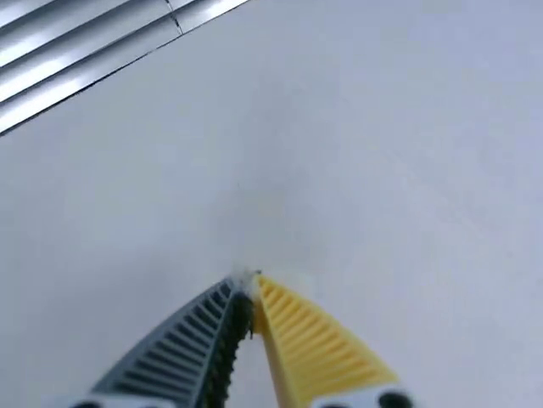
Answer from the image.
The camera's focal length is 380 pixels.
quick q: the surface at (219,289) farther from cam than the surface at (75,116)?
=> no
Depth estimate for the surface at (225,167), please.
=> The camera is 9.4 inches from the surface at (225,167).
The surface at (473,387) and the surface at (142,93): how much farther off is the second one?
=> 4.0 inches farther.
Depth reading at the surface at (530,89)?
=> The depth is 9.4 inches.
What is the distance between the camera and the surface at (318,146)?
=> About 9.4 inches.
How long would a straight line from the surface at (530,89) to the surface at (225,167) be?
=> Around 7.7 inches.
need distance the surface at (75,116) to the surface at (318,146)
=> Best guess: 6.8 inches.
